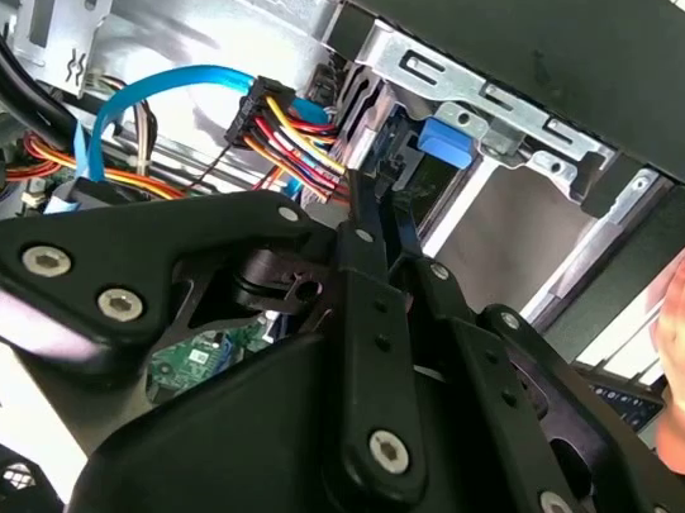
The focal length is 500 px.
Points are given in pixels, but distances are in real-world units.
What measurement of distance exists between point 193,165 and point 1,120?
0.355ft

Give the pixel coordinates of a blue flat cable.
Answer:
(169, 80)

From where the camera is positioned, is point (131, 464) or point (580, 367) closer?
point (131, 464)

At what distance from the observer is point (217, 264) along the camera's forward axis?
0.097m

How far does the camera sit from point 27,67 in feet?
0.753

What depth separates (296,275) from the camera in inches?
4.34

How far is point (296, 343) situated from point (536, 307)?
0.122 m

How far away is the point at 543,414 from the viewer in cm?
10.7

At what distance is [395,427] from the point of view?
69mm

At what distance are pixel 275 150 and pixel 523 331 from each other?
93mm

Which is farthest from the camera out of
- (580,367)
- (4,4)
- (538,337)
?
(580,367)

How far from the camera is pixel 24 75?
178 mm

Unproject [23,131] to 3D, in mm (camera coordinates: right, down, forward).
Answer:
(-170, -67, 260)

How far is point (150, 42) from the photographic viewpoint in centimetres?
28.1

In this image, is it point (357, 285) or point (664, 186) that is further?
point (664, 186)

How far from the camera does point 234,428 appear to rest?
0.216 feet

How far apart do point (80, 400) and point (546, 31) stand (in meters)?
0.130

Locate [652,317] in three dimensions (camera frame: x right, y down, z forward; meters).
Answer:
(0.252, 0.049, 0.410)
